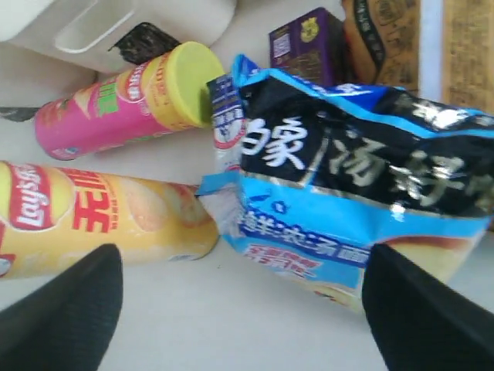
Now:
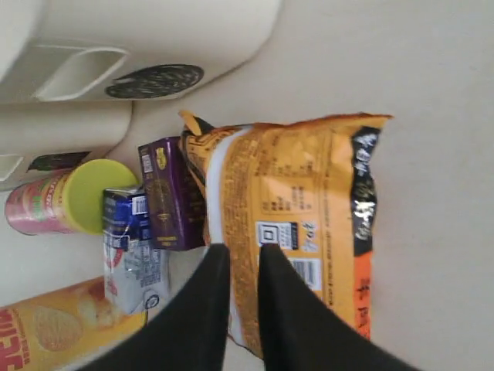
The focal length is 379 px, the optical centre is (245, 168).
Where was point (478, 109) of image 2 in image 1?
out of view
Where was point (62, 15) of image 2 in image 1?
out of view
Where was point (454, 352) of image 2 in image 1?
out of view
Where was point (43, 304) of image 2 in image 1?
[130, 177]
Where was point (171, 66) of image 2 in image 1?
out of view
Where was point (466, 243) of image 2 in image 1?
out of view
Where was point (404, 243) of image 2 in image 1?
out of view
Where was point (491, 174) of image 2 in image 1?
out of view
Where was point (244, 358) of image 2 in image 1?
hidden
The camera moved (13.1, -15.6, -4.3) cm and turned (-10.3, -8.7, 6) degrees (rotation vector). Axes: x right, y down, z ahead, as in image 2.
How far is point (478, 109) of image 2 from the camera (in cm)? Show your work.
In image 1: out of view, so can't triangulate
Depth by eye ≈ 16.9 cm
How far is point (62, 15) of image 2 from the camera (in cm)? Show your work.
In image 1: out of view, so can't triangulate
Depth by eye ≈ 14.8 cm
